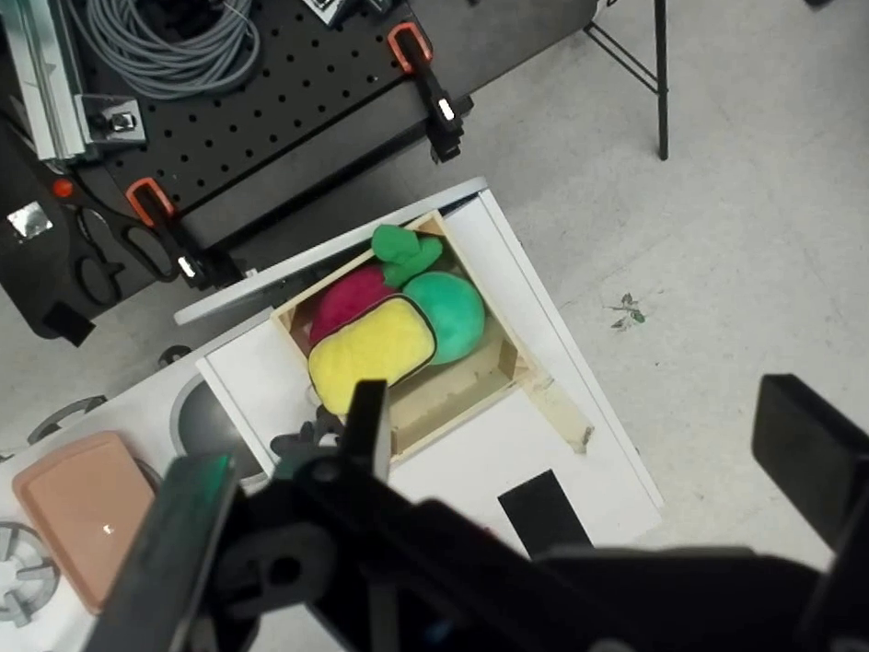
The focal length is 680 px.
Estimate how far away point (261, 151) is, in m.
0.59
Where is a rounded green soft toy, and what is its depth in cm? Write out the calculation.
Position in the image: (444, 296)
Edges: (432, 272), (466, 355)
Size in pixels = sqrt((466 - 432)**2 + (355 - 272)**2) = 90 px
True size ~ 6.0 cm
Distance = focal length * true size / size in pixels = 680 * 6.0 / 90 = 45.3 cm
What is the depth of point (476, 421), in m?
0.52
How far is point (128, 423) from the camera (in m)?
0.86
